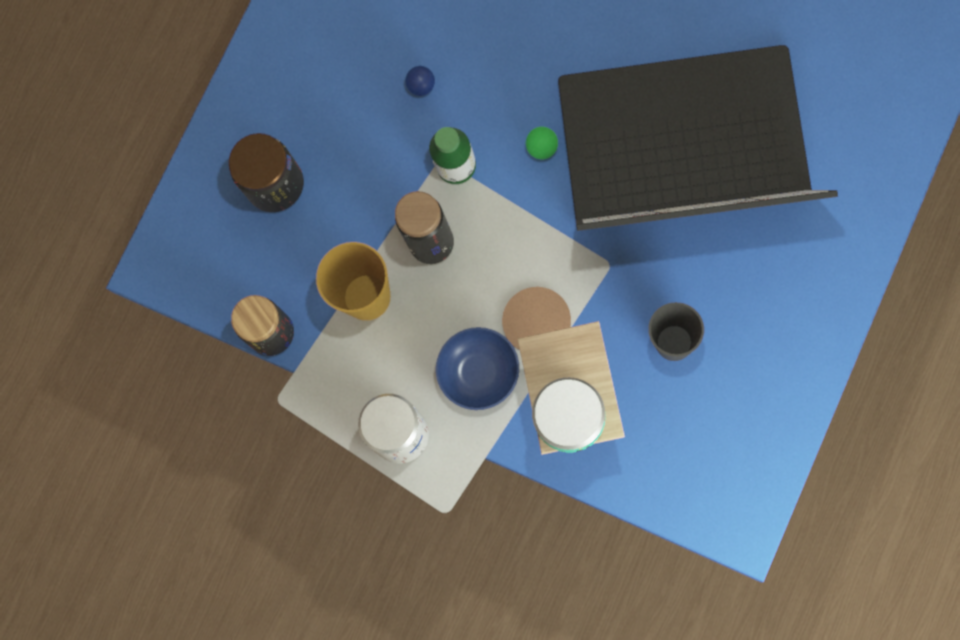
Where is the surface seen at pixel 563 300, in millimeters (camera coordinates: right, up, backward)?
(108, 25, -1979)

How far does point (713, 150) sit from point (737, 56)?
5.26 inches

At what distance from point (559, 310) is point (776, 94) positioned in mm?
402

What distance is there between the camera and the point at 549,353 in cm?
182.9

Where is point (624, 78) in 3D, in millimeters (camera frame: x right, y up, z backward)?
(191, 319, -2026)

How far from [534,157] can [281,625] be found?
1057mm

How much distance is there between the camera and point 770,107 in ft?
6.556

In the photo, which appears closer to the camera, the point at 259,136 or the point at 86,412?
the point at 259,136

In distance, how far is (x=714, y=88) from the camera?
2012 millimetres

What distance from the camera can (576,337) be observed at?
1830 mm

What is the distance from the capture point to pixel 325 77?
2079 mm

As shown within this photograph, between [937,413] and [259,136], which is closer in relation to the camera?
[259,136]

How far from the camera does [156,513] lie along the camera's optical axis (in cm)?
270.2

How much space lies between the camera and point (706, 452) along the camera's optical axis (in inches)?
75.86

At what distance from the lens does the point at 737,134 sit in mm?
1995

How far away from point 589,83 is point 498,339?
36.6 cm

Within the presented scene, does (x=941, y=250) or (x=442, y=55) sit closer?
(x=442, y=55)
